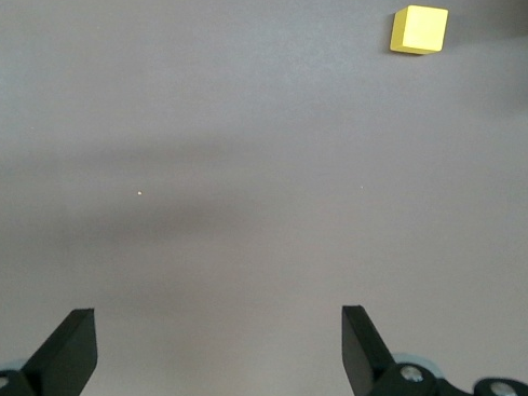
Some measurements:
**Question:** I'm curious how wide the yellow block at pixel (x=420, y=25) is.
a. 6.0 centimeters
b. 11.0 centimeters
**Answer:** a. 6.0 centimeters

